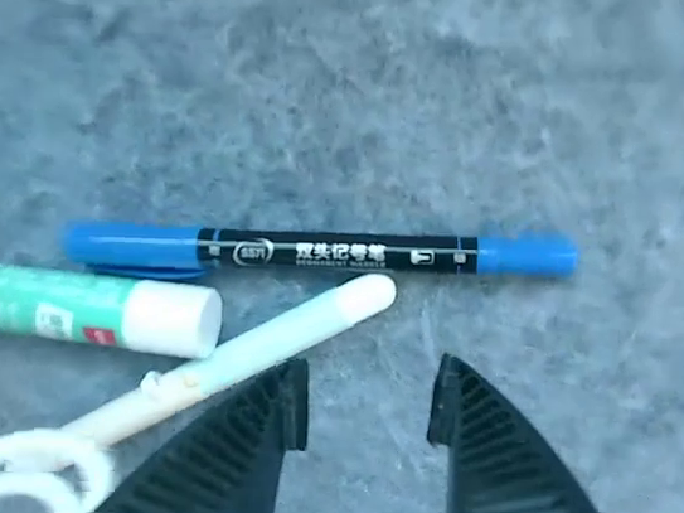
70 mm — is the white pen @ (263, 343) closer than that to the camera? No.
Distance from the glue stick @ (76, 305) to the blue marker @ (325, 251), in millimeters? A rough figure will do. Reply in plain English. Looks like 70 mm.
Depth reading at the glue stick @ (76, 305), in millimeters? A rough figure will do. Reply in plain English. Roughly 157 mm from the viewpoint.
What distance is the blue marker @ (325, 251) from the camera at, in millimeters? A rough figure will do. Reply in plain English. 151 mm from the camera.
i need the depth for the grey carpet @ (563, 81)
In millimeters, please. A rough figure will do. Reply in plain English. The camera is 142 mm from the grey carpet @ (563, 81).
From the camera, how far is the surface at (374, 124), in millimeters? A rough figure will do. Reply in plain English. About 151 mm.
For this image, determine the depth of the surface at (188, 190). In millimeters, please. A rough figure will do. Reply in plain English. Approximately 163 mm.
